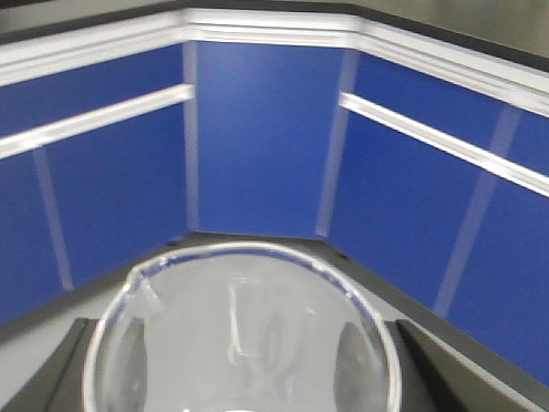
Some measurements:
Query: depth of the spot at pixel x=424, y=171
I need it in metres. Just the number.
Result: 1.251
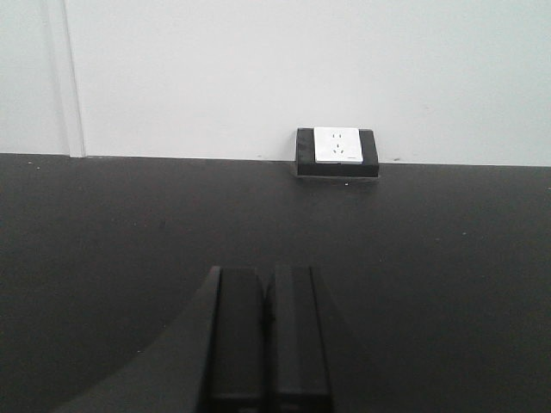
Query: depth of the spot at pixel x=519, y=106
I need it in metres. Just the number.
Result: 0.792
